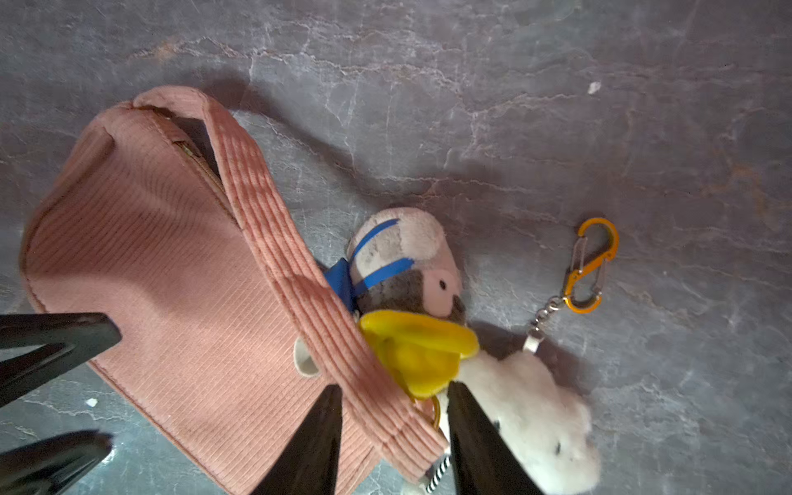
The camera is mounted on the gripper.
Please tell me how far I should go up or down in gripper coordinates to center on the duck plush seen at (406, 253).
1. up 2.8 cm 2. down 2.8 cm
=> 1
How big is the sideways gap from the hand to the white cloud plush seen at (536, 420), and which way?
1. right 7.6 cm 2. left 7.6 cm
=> 1
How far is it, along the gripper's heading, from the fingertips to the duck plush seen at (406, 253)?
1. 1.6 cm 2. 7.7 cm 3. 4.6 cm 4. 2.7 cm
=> 3
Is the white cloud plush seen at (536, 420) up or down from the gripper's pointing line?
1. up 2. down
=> 2
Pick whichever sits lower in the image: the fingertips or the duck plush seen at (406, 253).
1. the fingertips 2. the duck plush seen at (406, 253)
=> 1
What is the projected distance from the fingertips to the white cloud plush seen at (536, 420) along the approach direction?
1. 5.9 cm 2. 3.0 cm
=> 2
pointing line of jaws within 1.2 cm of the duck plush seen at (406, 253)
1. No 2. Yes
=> 1
